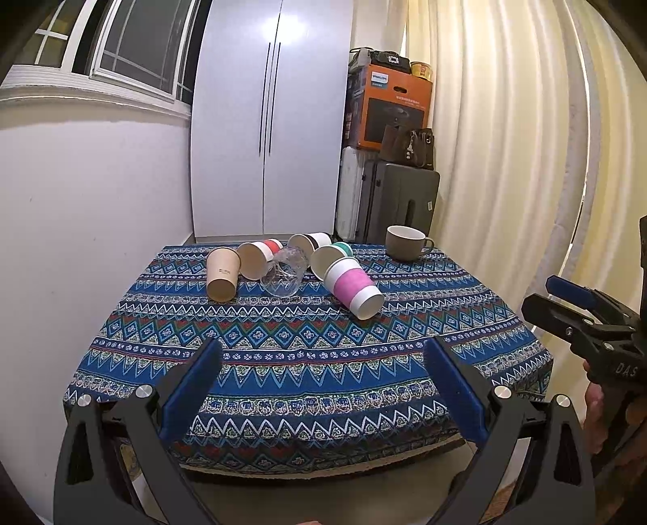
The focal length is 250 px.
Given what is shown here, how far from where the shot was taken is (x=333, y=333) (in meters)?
0.360

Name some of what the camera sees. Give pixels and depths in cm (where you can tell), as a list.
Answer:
- clear plastic cup [285, 273]
- teal-banded cup [330, 259]
- orange box [388, 109]: 117.4 cm
- grey mug [407, 242]: 57.0 cm
- pink-banded cup [354, 290]: 38.0 cm
- red-banded cup [259, 257]: 45.0 cm

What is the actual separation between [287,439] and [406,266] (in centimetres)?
47.5

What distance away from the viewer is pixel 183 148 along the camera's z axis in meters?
1.244

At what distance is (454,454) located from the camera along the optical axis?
49.8cm

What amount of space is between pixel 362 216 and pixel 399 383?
123.7 cm

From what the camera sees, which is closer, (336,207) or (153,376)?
(153,376)

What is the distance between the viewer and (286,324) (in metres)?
0.370

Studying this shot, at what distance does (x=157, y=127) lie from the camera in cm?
86.0

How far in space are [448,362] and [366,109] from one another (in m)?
1.438

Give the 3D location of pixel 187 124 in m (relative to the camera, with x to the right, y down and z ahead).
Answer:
(-0.877, -0.934, 1.220)

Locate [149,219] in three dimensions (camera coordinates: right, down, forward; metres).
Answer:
(-0.822, -0.237, 0.942)

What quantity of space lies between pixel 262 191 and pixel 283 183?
0.472ft

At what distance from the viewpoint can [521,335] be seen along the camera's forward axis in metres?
0.360

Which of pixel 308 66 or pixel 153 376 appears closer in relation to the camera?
pixel 153 376

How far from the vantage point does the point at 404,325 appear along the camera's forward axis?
15.15 inches

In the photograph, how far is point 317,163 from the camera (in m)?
1.522

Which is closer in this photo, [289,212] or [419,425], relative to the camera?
[419,425]
